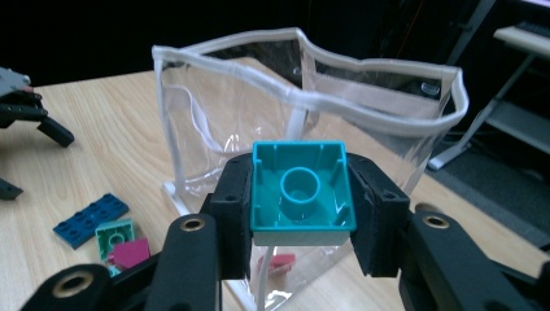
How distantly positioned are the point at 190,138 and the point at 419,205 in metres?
0.338

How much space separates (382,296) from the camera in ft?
0.979

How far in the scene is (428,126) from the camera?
0.180 meters

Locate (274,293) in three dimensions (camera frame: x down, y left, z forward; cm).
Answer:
(13.8, 0.0, 28.0)

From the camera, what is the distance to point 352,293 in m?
0.295

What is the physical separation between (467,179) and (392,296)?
1.589m

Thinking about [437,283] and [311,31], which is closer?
[437,283]

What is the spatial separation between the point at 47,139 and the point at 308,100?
0.394 m

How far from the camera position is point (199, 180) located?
0.365 m

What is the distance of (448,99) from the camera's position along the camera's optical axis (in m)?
0.280

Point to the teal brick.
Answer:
(301, 187)

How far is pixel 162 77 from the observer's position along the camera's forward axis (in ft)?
0.887

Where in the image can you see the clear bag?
(305, 110)

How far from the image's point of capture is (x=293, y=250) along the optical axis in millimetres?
319

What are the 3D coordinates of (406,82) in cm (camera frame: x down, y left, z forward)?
(-7.8, -14.1, 30.0)

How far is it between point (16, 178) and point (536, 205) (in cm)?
208.3

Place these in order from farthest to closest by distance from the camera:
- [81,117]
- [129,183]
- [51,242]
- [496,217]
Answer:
[496,217] > [81,117] > [129,183] > [51,242]

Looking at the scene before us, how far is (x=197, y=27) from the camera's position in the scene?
1.470 metres

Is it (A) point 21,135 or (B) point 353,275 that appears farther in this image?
(A) point 21,135
